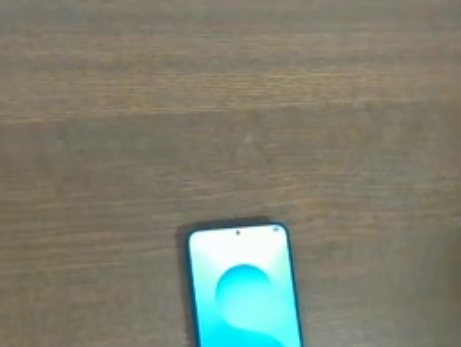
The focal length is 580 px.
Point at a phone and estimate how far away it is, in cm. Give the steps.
Pixel: (248, 324)
Edges: (198, 345), (300, 332)
Size in pixels = sqrt((300 - 198)^2 + (345 - 332)^2) = 103 px
Physical size ≈ 7.3 cm
Depth = focal length * physical size / size in pixels = 580 * 7.3 / 103 = 41.1 cm
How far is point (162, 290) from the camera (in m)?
0.408
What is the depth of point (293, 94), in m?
0.451
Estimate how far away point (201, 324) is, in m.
0.404
